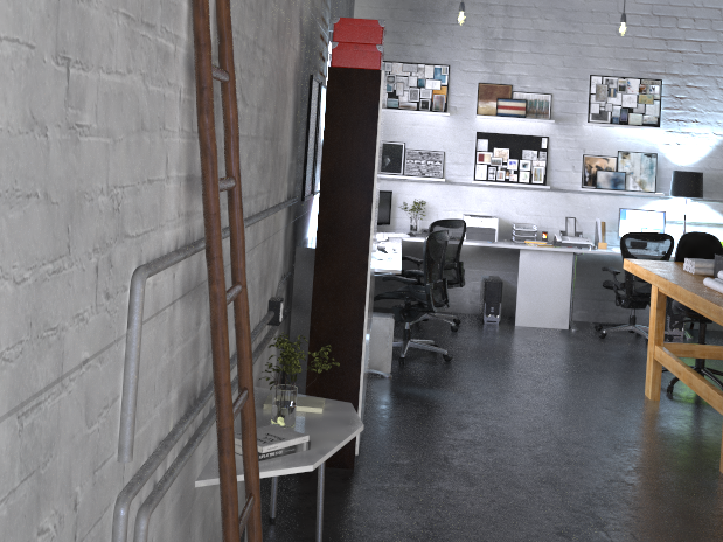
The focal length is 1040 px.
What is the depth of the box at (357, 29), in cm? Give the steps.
Endpoints: (333, 30), (383, 33)
Real size ≈ 26.6 cm
Apparent size = √((383 - 333)² + (33 - 30)²) = 50 px
Distance from the camera = focal length × real size / apparent size = 1040 × 26.6 / 50 = 553.3 cm
